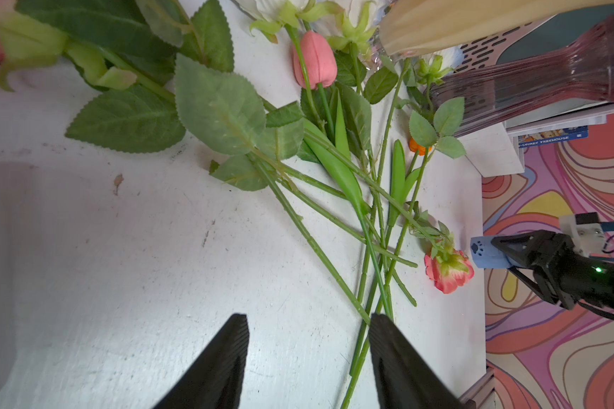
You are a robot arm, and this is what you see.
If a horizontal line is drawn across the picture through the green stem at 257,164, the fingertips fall below it.
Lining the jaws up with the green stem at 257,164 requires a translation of 0.031 m left and 0.036 m up.
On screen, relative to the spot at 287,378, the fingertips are higher.
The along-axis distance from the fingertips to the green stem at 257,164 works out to 0.078 m.
